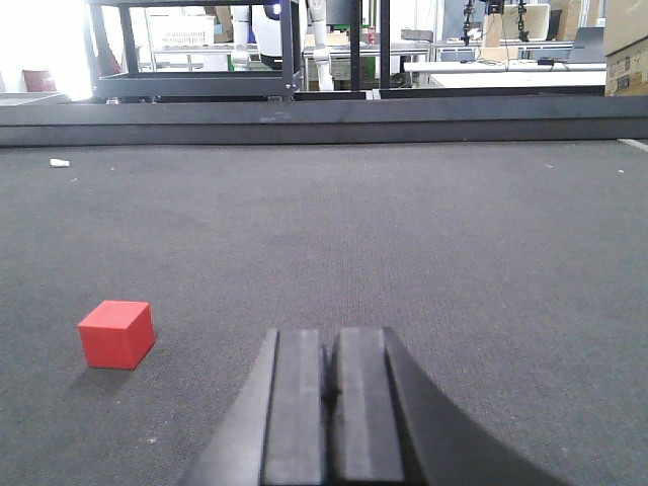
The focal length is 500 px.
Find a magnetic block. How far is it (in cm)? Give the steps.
Position in the image: (117, 336)
Edge pixels: (116, 301), (116, 368)
Size in pixels = 368 - 301 = 67 px
True size ≈ 4.8 cm
Depth = focal length * true size / size in pixels = 500 * 4.8 / 67 = 35.8 cm
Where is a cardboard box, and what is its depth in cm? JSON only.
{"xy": [629, 63], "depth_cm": 98.1}
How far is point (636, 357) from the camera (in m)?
0.35
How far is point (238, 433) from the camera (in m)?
0.08
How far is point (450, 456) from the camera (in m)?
0.07
